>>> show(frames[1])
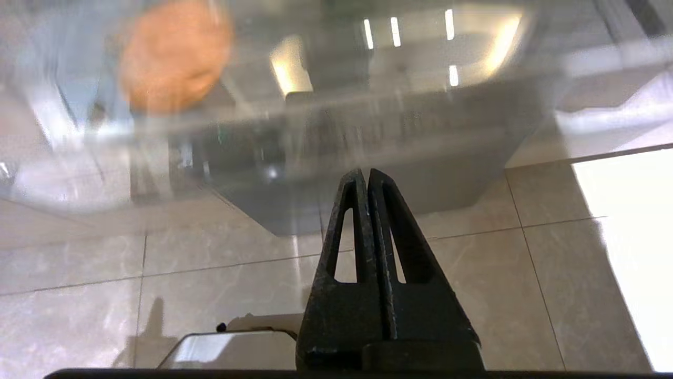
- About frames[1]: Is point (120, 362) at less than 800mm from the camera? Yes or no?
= no
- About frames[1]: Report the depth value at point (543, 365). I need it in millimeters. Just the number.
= 830
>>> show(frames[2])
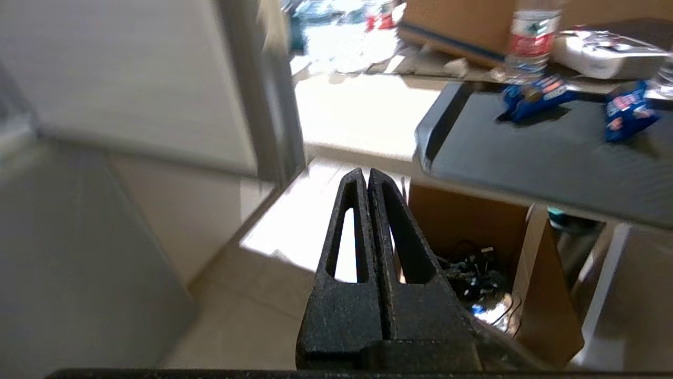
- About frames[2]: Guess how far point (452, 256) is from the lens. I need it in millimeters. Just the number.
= 1266
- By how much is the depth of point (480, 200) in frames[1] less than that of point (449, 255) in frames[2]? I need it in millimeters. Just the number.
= 260
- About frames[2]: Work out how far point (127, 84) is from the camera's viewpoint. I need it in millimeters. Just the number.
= 477
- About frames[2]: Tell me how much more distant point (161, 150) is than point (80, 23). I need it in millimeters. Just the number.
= 113
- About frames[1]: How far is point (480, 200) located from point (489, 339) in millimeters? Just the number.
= 390
